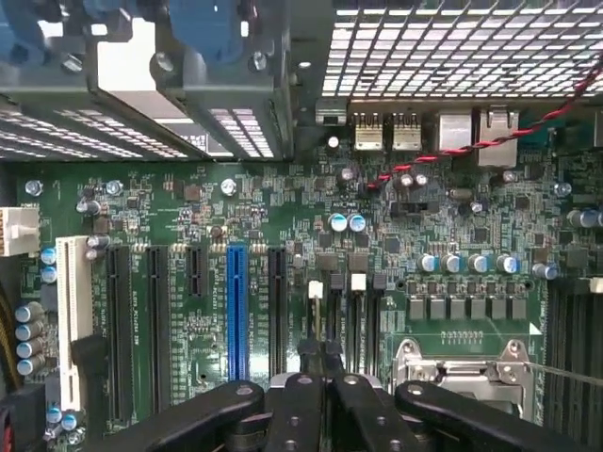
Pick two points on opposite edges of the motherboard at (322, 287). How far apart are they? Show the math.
Physical span ≈ 28.4 cm
Edges: (43, 306), (596, 269)
Span in the image = sqrt((596 - 43)^2 + (306 - 269)^2) = 554 px
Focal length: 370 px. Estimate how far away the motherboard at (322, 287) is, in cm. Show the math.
Depth = focal length * physical span / span in the image = 370 * 28.4 / 554 = 19.0 cm
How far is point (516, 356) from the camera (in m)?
0.192
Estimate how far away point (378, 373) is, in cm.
19.2
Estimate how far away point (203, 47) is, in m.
0.073
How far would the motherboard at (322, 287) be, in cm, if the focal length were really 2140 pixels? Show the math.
Depth = focal length * physical span / span in the image = 2140 * 28.4 / 554 = 109.7 cm
